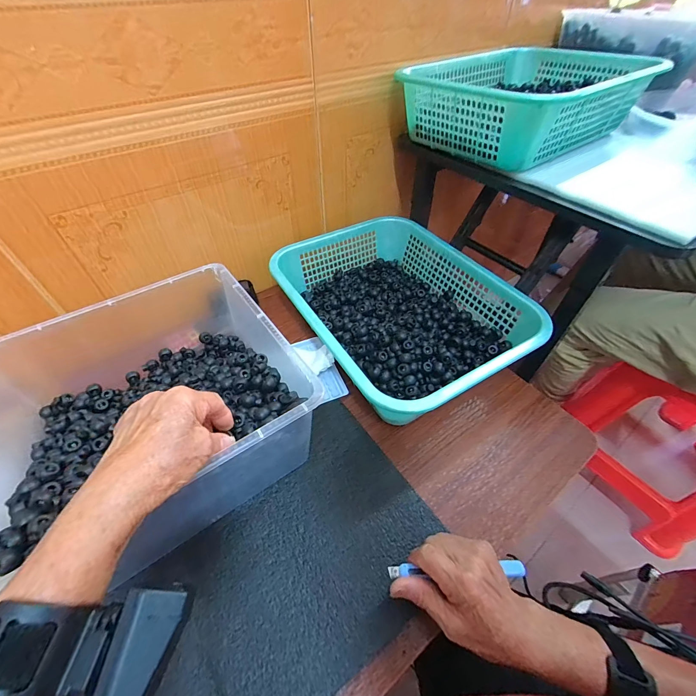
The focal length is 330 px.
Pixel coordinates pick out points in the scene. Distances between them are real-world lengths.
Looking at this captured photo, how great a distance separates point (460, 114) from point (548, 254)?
27.2 cm

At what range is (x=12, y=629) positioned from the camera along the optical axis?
146 mm

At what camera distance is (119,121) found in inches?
15.18

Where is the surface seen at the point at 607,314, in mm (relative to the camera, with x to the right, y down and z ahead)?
(484, -62, 615)

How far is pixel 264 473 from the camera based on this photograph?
36.2 cm

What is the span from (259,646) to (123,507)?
0.220m

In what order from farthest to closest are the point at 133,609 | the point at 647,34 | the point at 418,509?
the point at 647,34
the point at 418,509
the point at 133,609

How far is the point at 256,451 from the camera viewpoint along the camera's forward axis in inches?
12.55

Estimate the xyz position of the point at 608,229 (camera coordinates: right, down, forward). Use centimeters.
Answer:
(32.7, -14.9, 41.4)

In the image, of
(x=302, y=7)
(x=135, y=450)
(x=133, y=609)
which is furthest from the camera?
(x=302, y=7)

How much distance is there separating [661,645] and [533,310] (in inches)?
16.30

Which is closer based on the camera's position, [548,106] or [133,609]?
[133,609]

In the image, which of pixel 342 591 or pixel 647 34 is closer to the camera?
pixel 342 591

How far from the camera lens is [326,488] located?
398 mm

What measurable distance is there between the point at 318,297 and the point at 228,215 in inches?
7.85

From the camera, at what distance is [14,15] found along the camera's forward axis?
0.987 feet

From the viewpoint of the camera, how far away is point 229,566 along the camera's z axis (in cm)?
34.4

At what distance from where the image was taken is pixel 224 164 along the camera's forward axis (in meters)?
0.482

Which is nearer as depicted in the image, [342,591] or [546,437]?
[342,591]

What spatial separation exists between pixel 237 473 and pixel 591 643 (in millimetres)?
344

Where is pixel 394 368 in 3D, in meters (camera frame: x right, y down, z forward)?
(0.064, 0.028, 0.454)

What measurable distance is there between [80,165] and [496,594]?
62.4 cm

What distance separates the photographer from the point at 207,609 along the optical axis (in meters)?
0.320
